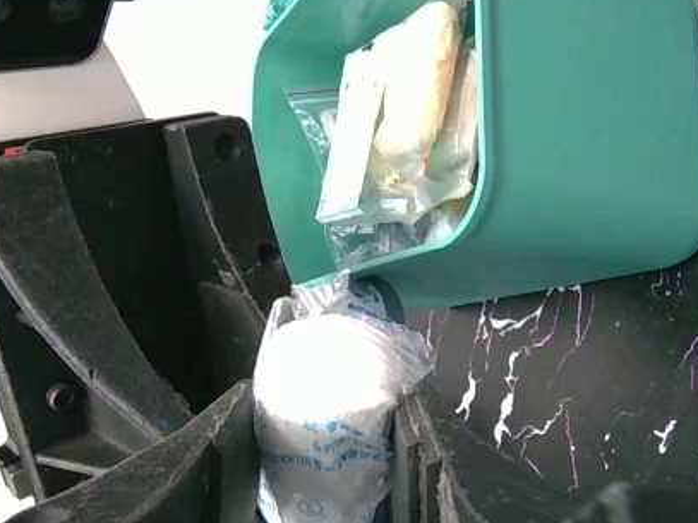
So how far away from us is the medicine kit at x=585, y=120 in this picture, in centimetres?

23.3 cm

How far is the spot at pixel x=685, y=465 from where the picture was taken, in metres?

0.267 m

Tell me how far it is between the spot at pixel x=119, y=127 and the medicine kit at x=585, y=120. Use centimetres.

15.2 cm

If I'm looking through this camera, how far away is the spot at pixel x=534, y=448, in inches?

13.6 in

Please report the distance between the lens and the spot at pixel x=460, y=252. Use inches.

9.2 in

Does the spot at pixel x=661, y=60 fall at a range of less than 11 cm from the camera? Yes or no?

no

